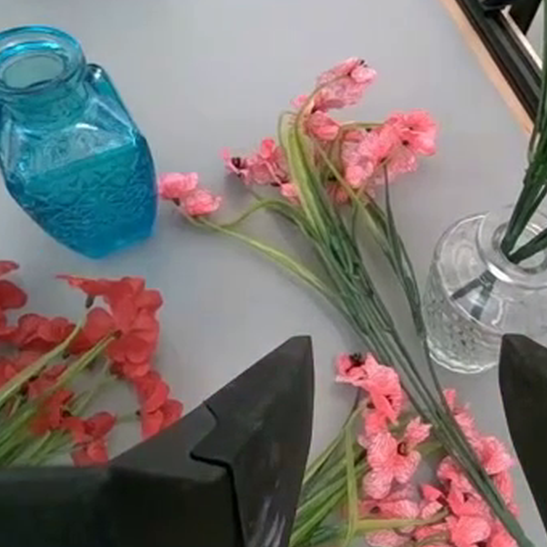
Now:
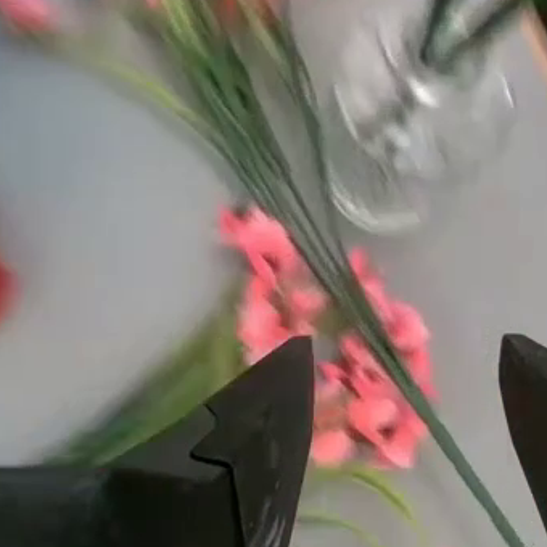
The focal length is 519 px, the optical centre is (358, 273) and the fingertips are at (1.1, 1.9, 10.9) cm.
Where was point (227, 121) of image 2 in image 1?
[344, 284]
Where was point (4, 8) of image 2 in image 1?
[184, 203]
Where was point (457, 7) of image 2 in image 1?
[528, 216]
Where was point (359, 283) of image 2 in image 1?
[453, 417]
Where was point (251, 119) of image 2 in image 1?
[362, 283]
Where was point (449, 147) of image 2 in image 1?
[523, 311]
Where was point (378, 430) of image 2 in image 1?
[472, 543]
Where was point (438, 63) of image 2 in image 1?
[515, 254]
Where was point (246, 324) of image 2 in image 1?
[371, 450]
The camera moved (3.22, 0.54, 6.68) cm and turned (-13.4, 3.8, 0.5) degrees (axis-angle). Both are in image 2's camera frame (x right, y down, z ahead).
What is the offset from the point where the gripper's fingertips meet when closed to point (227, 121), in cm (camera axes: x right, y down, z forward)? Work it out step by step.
Match in image 1: (344, 284)
Lens distortion: small
With the camera's turn undone = (344, 284) rotated by (13.4, -3.8, -0.5) degrees = (308, 161)
Parallax in x = 308 − 227 = 81 px
Pixels from centre = 308 − 358 = -50 px
Depth = (focal length × move right − pixels from centre × move ahead) / parallax = (519 × 3.22 − (-50) × 6.68) / 81 = (1671.18 − (-334)) / 81 = 2005.18 / 81 = 24.8 cm
Right of the camera = (x − centre x) × depth / focal length = (227 − 358) × 24.8 / 519 = -6.3 cm
Down from the camera = (y − centre y) × depth / focal length = (121 − 273) × 24.8 / 519 = -7.3 cm
From the fingertips = (right, down, depth) − fingertips = (-6.3, -7.3, 24.8) − (1.1, 1.9, 10.9) = (-7.4, -9.2, 13.9) cm
Between the fingers? no
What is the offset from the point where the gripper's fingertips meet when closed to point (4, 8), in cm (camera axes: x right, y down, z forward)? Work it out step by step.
Match in image 1: (184, 203)
Lens distortion: small
With the camera's turn undone = (184, 203) rotated by (13.4, -3.8, -0.5) degrees = (131, 71)
Parallax in x = 131 − 4 = 127 px
Pixels from centre = 131 − 358 = -227 px
Depth = (focal length × move right − pixels from centre × move ahead) / parallax = (519 × 3.22 − (-227) × 6.68) / 127 = (1671.18 − (-1516.36)) / 127 = 3187.54 / 127 = 25.1 cm
Right of the camera ≈ -17.4 cm
Down from the camera ≈ -13.0 cm
From the fingertips = (right, down, depth) − fingertips = (-17.4, -13.0, 25.1) − (1.1, 1.9, 10.9) = (-18.5, -14.9, 14.2) cm
Between the fingers? no
